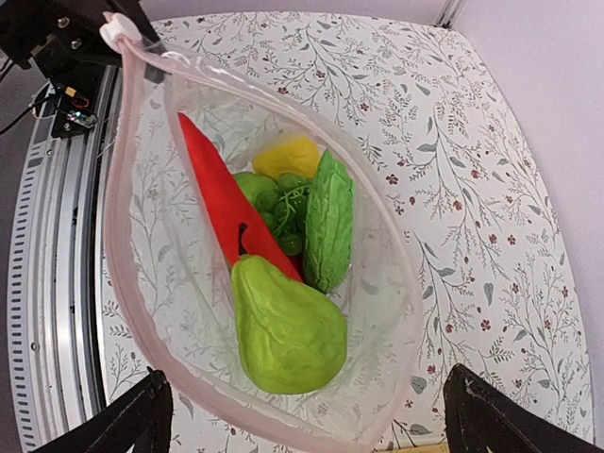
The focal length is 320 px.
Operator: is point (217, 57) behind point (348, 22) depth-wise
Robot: Nope.
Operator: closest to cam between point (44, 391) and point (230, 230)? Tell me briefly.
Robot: Going with point (230, 230).
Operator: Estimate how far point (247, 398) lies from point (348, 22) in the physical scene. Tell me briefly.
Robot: About 0.650 m apart.
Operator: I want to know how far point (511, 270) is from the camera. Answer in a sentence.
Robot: The depth is 0.398 m.
